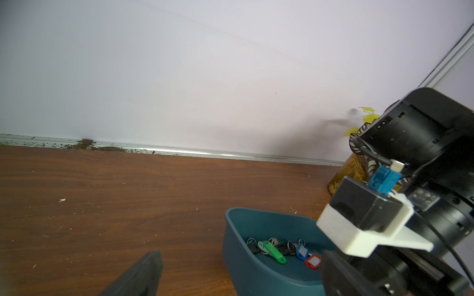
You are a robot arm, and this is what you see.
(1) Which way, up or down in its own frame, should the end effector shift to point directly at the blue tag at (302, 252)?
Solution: Down
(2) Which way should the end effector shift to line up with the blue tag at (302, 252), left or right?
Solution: Right
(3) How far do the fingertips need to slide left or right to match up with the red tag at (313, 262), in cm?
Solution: Right by 14.0 centimetres
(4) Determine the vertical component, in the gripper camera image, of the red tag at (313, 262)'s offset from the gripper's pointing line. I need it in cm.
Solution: Down by 20.5 centimetres
